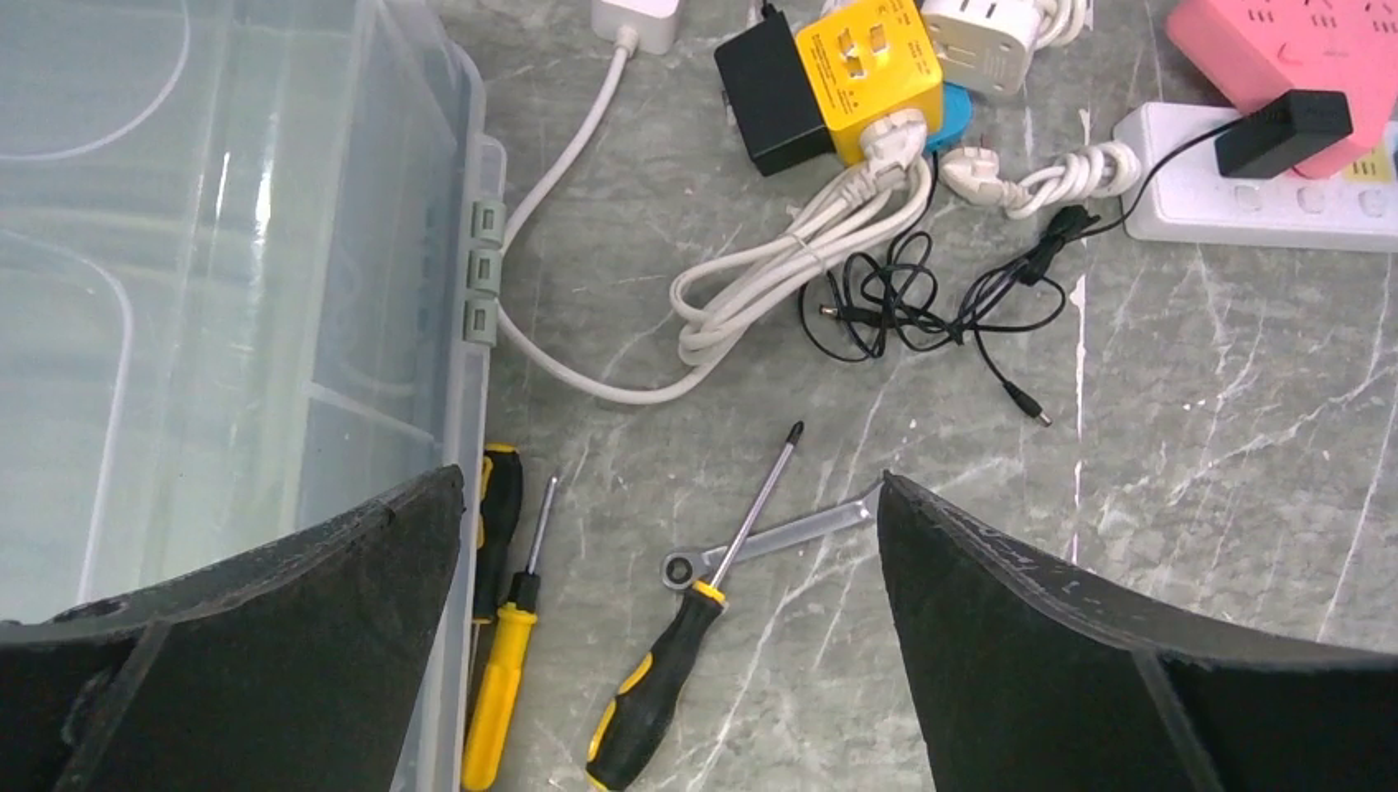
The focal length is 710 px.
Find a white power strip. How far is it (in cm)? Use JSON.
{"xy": [1332, 213], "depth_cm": 42.5}
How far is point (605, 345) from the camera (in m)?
0.38
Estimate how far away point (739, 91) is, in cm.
38.9
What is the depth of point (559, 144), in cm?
40.0
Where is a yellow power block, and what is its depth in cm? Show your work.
Position in the image: (871, 65)
Endpoints: (819, 97), (933, 52)
Size in pixels = sqrt((933 - 819)^2 + (97 - 52)^2) = 123 px
True size: about 5.9 cm
Distance from the camera = focal length * true size / size in pixels = 710 * 5.9 / 123 = 34.1 cm
